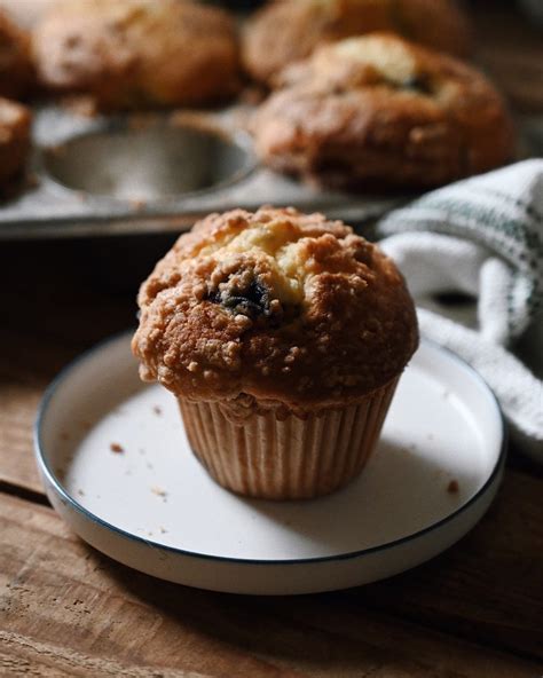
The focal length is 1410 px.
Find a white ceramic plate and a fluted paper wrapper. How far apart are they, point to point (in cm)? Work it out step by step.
White ceramic plate: at (249, 537), depth ≈ 41.7 cm
Fluted paper wrapper: at (286, 446), depth ≈ 41.8 cm
Gap in the image plane ≈ 2.9 cm
Depth gap = 41.8 - 41.7 = 0.1 cm
Distance = √(gap in the image plane² + depth gap²) = √(2.9² + 0.1²) = 2.9 cm
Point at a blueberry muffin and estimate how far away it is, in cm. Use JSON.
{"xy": [276, 347], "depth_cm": 39.6}
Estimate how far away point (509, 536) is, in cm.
42.8
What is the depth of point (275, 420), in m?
0.410
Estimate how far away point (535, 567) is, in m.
0.417
